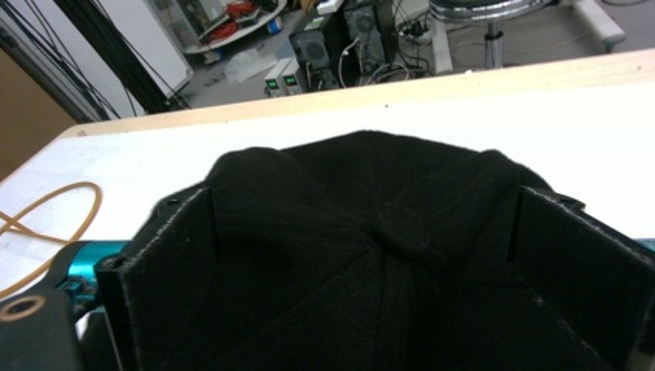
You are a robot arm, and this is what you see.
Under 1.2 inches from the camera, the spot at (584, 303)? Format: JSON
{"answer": false}
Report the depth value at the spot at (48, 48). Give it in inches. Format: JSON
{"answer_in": 42.0}
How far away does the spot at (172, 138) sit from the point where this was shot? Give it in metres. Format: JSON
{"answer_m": 0.413}
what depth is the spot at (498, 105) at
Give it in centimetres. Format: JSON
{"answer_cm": 26.4}
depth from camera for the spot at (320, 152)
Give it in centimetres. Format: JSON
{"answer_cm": 18.0}
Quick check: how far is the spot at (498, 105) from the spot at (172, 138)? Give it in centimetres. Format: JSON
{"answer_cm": 35.9}
